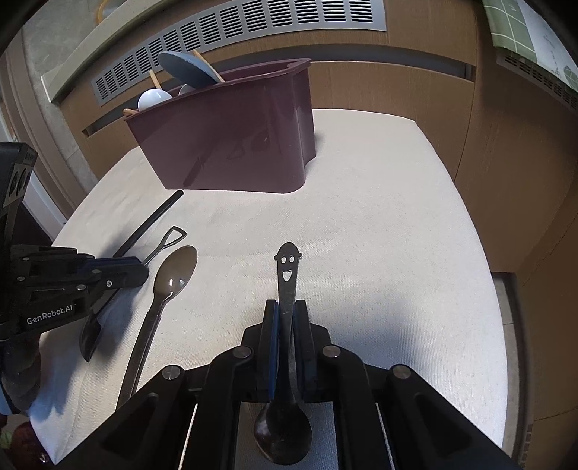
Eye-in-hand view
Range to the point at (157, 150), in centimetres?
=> roughly 19.8 cm
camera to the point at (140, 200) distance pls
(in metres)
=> roughly 0.244 m
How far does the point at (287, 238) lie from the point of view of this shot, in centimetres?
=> roughly 16.3 cm
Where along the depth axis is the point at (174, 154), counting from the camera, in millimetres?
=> roughly 196 mm
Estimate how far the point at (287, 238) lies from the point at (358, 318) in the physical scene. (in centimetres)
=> roughly 7.5 cm
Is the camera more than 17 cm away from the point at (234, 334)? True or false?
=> false
